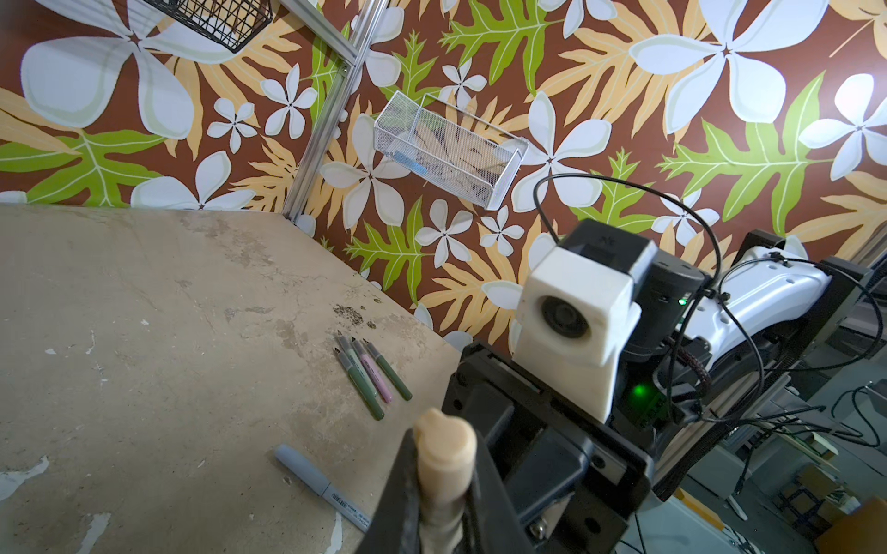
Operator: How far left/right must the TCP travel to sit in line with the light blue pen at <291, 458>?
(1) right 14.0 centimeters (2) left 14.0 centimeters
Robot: 2
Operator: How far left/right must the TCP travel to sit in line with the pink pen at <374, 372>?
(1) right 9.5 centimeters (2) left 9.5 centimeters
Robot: 2
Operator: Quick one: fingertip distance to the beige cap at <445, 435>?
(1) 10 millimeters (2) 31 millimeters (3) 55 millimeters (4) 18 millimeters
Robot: 2
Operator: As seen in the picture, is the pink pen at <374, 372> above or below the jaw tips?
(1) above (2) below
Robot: 1
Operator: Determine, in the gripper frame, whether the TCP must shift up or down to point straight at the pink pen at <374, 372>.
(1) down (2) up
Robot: 1
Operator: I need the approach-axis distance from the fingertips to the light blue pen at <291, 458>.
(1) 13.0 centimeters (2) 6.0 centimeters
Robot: 1
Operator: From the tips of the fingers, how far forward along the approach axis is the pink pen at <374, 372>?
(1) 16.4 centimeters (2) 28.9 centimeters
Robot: 2
